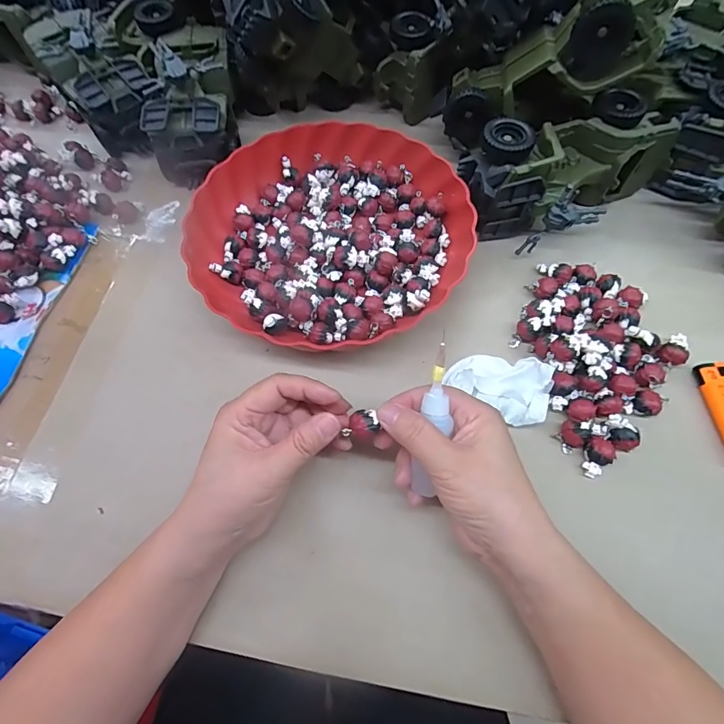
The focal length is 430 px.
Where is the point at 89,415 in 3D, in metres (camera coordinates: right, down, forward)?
(-0.221, 0.043, 0.348)

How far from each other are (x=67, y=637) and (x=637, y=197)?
0.590 metres

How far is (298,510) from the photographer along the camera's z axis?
0.302 m

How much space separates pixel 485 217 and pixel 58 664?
44.1 centimetres

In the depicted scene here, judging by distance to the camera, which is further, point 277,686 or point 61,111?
point 61,111

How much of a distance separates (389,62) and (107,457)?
0.473 m

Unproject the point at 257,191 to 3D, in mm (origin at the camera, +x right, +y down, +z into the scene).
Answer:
(-105, -171, 431)

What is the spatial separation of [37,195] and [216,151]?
183 mm

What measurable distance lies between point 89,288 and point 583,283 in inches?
17.85

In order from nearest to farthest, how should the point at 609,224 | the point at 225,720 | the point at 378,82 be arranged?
1. the point at 225,720
2. the point at 609,224
3. the point at 378,82

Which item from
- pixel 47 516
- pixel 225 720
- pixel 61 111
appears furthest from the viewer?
pixel 61 111

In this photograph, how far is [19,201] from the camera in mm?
406

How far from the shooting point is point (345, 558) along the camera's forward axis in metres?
0.296

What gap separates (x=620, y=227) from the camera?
42.1cm

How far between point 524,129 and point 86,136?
497 mm

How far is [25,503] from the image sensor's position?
0.319 m

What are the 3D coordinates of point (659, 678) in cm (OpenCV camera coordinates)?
(15.0, 15.9, 21.7)

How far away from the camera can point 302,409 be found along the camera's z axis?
295mm

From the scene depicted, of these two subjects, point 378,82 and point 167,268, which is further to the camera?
point 378,82

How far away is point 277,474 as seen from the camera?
0.834 ft

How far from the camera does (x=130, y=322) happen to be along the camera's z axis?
15.31 inches

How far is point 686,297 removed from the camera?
37.6 cm

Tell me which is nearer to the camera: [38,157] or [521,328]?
[521,328]
